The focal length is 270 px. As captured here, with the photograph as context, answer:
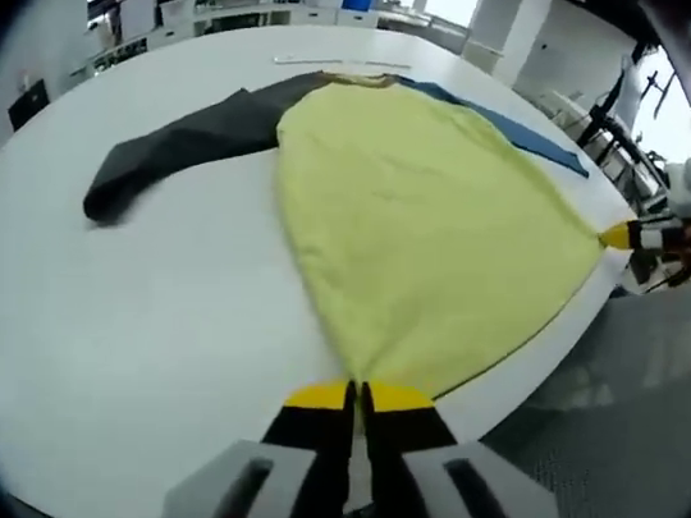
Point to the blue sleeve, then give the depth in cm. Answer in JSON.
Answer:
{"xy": [509, 133], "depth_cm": 36.4}

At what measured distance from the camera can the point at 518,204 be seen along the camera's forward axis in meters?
0.247

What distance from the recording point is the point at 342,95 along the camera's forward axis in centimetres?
31.3

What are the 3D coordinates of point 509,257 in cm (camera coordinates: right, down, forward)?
(14.0, -0.2, 20.0)

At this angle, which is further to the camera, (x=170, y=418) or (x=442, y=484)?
(x=170, y=418)

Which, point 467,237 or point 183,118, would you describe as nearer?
point 467,237

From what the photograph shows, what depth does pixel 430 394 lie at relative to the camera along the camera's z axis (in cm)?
13.3

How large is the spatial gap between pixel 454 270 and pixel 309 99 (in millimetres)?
268

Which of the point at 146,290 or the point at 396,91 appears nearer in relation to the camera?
the point at 146,290

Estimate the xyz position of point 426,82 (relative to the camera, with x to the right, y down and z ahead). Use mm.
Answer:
(145, -326, 402)

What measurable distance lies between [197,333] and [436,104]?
42.0 cm

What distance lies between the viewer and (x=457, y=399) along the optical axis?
0.135m

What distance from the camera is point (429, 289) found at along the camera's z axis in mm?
171

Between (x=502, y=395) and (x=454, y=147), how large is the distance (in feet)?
0.879

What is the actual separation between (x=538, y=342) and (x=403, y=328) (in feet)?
0.378

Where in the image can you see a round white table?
(100, 351)

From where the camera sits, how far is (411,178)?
0.232 m

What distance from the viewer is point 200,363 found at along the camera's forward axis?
0.127 meters

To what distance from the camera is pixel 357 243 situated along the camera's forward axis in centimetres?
18.3

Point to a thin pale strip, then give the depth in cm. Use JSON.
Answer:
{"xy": [330, 60], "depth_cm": 42.7}
